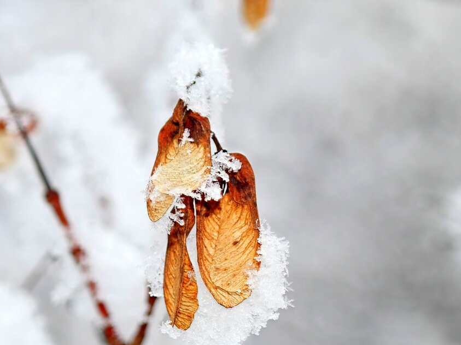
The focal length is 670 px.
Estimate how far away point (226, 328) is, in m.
0.114
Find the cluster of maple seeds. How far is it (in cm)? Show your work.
Position in the image: (210, 219)
Edges: (181, 100), (219, 303)
Span in the image = sqrt((219 - 181)^2 + (303 - 100)^2) = 207 px
Actual span ≈ 3.4 cm
Distance from the camera = focal length * actual span / span in the image = 670 * 3.4 / 207 = 11.0 cm
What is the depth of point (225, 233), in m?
0.110
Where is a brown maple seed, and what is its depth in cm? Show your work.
Position in the image: (229, 237)
Edges: (222, 305), (239, 153)
Span in the image = sqrt((239 - 222)^2 + (305 - 153)^2) = 153 px
Actual span ≈ 2.5 cm
Distance from the camera = focal length * actual span / span in the image = 670 * 2.5 / 153 = 10.9 cm
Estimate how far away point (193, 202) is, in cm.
11.2
